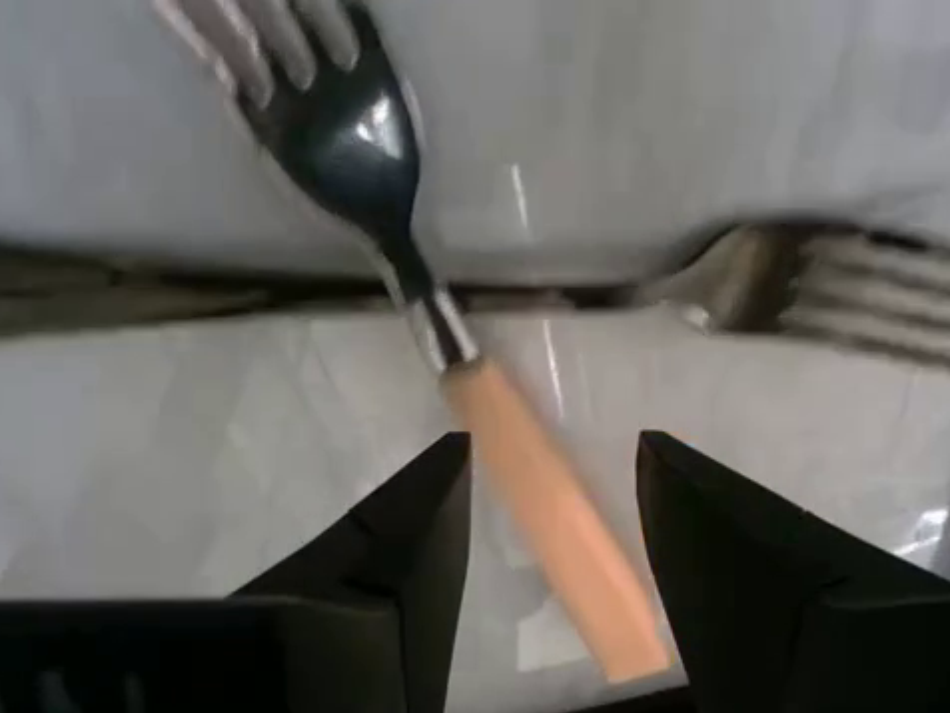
Which side of the orange-handled fork @ [541, 508], left or right in the image, would need padding to protect it from a sideways knock against the dark fork @ [911, 300]?
[A] right
[B] left
=> A
If a caption for this image read 'the orange-handled fork @ [541, 508] is on the left, the dark fork @ [911, 300] is on the right', would the caption contain an error?
[A] yes
[B] no
=> B
